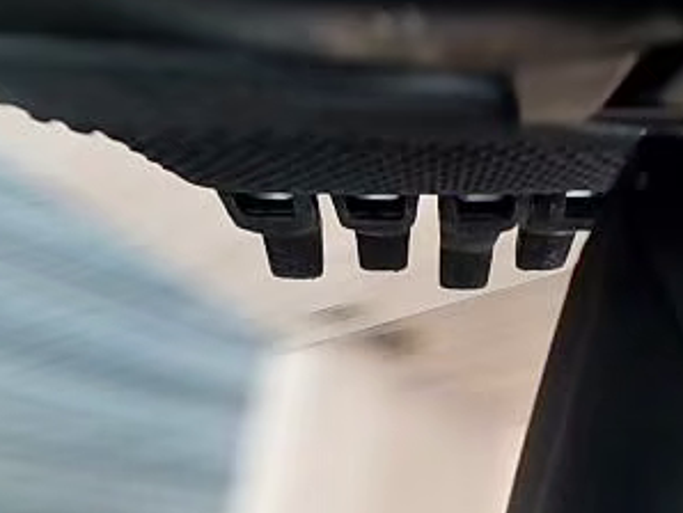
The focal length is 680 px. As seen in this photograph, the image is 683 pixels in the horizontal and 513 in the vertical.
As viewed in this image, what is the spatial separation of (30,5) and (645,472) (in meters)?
0.05

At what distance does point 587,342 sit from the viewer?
51mm

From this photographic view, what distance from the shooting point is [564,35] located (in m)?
0.05

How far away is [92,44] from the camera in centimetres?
5.5

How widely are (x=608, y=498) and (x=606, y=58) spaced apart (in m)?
0.03

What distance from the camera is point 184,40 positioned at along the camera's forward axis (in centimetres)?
5.3

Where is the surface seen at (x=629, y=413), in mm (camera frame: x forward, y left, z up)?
(46, -21, -11)

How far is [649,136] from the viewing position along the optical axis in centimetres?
5.3

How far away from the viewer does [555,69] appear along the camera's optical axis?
0.05 meters

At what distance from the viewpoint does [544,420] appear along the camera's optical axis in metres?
0.06

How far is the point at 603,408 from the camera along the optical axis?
4.8 centimetres

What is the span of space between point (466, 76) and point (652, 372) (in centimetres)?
2.5

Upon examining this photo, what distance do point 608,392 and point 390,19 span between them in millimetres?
30

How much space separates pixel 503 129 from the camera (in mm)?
59

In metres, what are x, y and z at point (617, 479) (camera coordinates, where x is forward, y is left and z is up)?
(0.046, -0.020, -0.016)

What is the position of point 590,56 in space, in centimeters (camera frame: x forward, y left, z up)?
(5.0, -1.7, 1.4)
